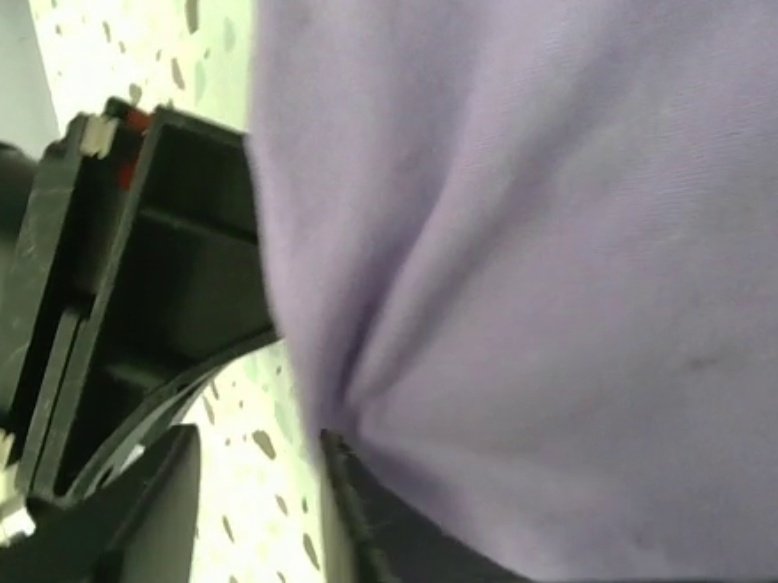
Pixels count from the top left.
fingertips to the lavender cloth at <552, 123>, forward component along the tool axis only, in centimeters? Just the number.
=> 3.1
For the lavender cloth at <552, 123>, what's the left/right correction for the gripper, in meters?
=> right 0.055
